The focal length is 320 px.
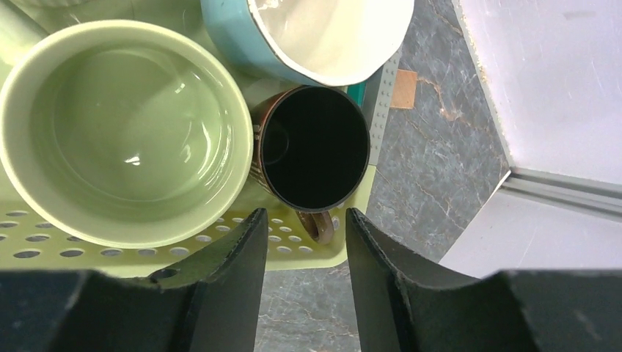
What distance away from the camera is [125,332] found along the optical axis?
38mm

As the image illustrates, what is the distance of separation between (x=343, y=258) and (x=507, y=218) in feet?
1.082

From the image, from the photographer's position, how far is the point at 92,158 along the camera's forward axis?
188 mm

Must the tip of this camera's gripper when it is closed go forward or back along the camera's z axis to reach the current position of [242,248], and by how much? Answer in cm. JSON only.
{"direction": "back", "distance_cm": 5.7}

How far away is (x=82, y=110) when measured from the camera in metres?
0.181

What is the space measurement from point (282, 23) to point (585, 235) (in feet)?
1.292

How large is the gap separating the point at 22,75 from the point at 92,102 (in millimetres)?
83

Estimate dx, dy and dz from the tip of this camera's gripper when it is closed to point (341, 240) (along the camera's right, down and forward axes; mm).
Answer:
(21, 23, 46)

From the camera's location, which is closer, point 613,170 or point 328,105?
point 328,105

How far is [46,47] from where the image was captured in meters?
0.106

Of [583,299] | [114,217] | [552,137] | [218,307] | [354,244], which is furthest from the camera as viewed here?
[552,137]

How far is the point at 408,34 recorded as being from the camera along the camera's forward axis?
287 mm

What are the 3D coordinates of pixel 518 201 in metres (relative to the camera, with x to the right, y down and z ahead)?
(0.283, 0.033, 0.427)

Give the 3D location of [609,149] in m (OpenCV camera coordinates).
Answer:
(0.313, -0.029, 0.328)

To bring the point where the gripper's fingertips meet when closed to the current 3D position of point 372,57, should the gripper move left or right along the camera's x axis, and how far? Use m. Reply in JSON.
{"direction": "right", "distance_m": 0.031}

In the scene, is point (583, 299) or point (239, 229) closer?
point (583, 299)

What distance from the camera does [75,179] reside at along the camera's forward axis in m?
0.182

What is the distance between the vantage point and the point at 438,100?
32.2 centimetres

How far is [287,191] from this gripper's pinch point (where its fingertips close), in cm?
4.2

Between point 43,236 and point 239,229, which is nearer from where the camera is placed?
point 239,229

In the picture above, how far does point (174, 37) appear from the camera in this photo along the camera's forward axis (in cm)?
12.2

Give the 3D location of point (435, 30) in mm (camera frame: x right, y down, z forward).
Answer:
(120, -140, 301)

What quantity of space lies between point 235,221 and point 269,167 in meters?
0.046

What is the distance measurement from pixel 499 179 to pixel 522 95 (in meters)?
0.107

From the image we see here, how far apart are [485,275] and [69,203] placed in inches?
16.42

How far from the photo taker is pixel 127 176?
0.200m

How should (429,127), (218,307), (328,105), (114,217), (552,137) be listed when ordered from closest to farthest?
(218,307), (114,217), (328,105), (429,127), (552,137)
